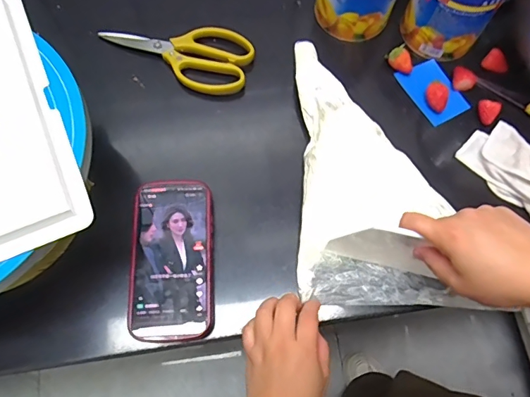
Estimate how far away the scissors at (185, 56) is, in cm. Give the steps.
Edge pixels: (102, 39), (248, 40)
True span parallel to the image plane ~ 18.2 cm
Span in pixels = sqrt((248 - 102)**2 + (40 - 39)**2) = 146 px
Focal length ~ 440 px
Distance = focal length * true span / span in pixels = 440 * 18.2 / 146 = 54.8 cm
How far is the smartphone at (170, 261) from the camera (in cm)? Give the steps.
Edge pixels: (170, 180), (170, 342)
True span parallel to the image plane ~ 17.1 cm
Span in pixels = 342 - 180 = 162 px
Distance = focal length * true span / span in pixels = 440 * 17.1 / 162 = 46.4 cm
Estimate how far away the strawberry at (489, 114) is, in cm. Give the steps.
Edge pixels: (487, 99), (487, 126)
True span parallel to the image plane ~ 3.3 cm
Span in pixels = 126 - 99 = 27 px
Distance = focal length * true span / span in pixels = 440 * 3.3 / 27 = 53.8 cm
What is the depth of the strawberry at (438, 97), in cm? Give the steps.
Edge pixels: (437, 80), (437, 113)
True span parallel to the image plane ~ 4.0 cm
Span in pixels = 113 - 80 = 33 px
Distance = focal length * true span / span in pixels = 440 * 4.0 / 33 = 53.3 cm
